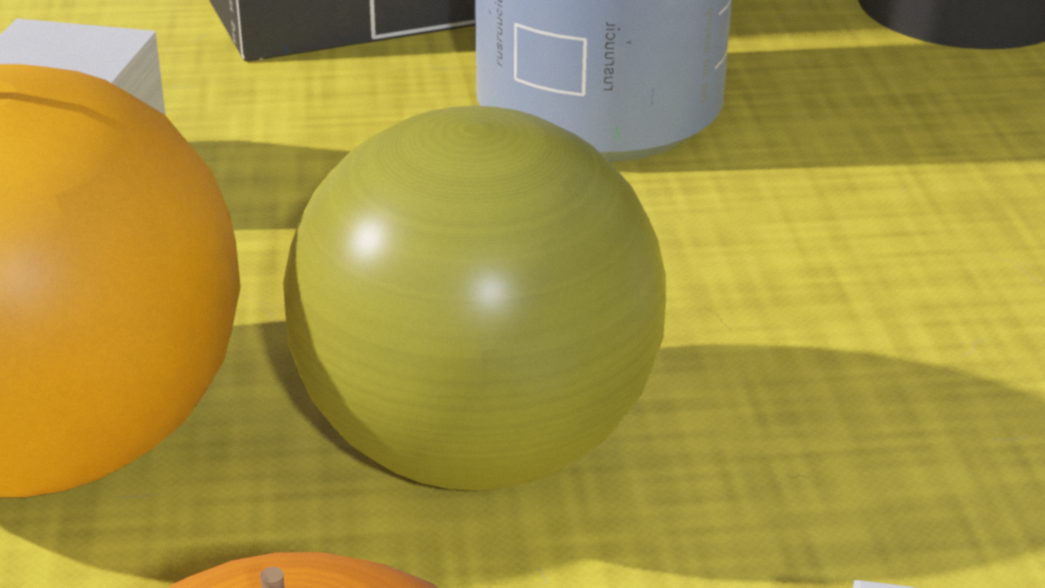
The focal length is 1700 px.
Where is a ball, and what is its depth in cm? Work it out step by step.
Pixel: (475, 298)
Edge pixels: (303, 384), (646, 212)
Size in pixels = sqrt((646 - 303)**2 + (384 - 212)**2) = 384 px
True size ~ 6.4 cm
Distance = focal length * true size / size in pixels = 1700 * 6.4 / 384 = 28.3 cm
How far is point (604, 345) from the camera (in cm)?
27.3
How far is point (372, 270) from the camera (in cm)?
26.8
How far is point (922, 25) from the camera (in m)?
0.462
